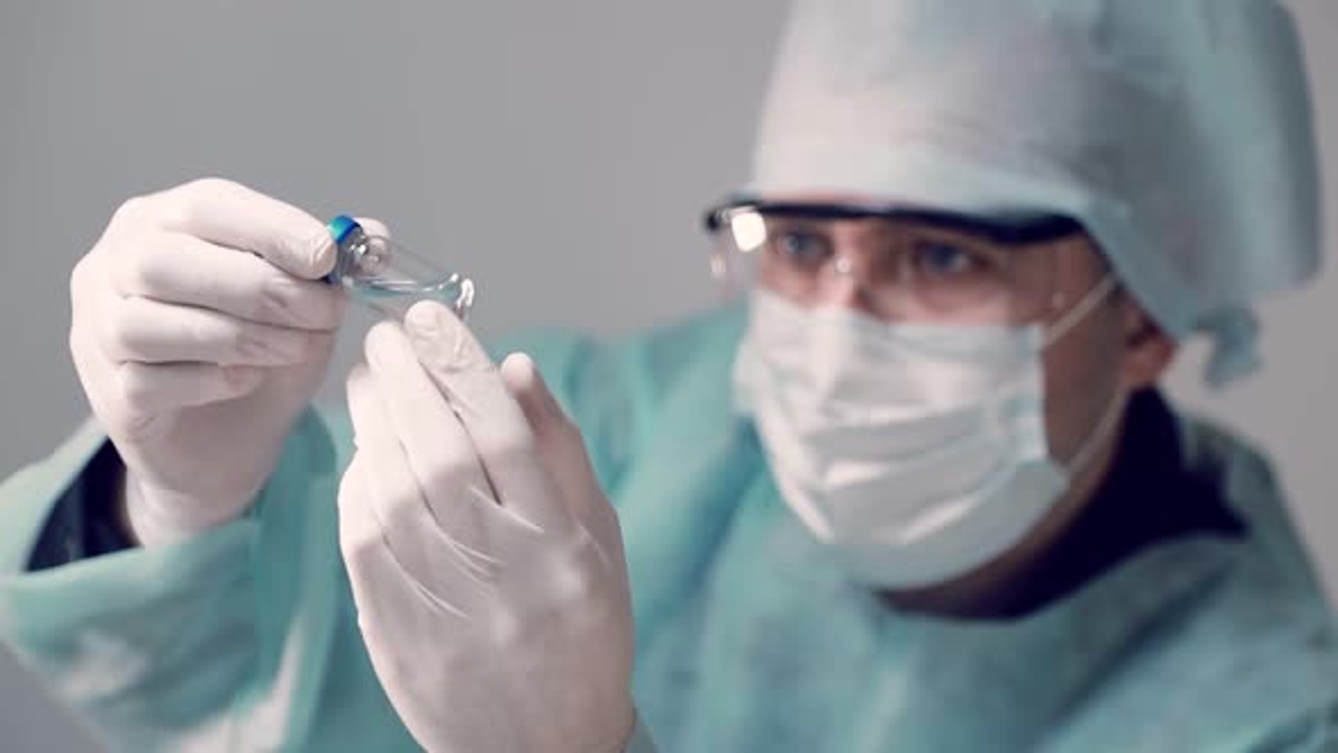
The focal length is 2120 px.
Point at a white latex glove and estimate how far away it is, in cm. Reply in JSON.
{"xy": [202, 343], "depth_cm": 62.0}
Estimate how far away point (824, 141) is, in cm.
82.5
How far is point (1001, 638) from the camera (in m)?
0.842
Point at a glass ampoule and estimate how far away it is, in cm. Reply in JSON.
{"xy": [391, 273], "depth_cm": 63.0}
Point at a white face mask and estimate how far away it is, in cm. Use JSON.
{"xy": [908, 434], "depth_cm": 81.7}
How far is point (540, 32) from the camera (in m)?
0.813
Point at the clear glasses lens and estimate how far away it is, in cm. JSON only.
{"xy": [890, 268], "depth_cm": 82.8}
